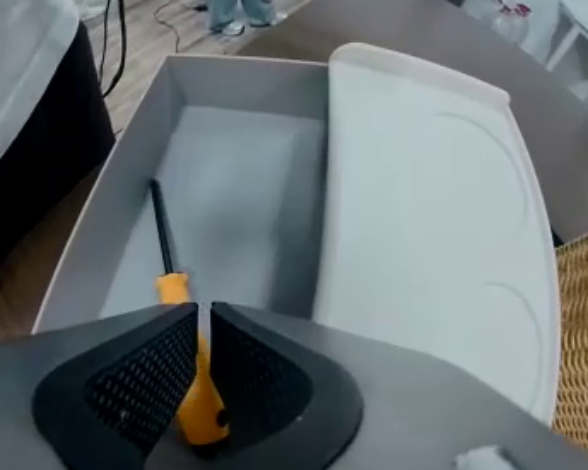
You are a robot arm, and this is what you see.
The screwdriver at [171, 287] — depth, in inches? -> 5.1 inches, roughly.
How much deeper does point [219, 96] sit in the image than point [141, 243], in inches? -> That's about 1.1 inches.
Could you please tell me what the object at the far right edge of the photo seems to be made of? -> Woven wicker or a similar material
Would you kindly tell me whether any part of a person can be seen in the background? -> Yes, a person's lower legs and shoes can be seen near the top of the photo.
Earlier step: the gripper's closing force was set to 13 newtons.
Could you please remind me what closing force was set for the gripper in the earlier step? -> The gripper's closing force was set to 13 newtons.
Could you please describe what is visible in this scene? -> A gripper with two dark, textured fingers is positioned over a screwdriver with a yellow-orange handle and a dark shaft. The screwdriver lies partly across a grey open container, which has a white panel beside it. In the background, there is a light floor, and part of a person's legs and shoes can be seen near the top.
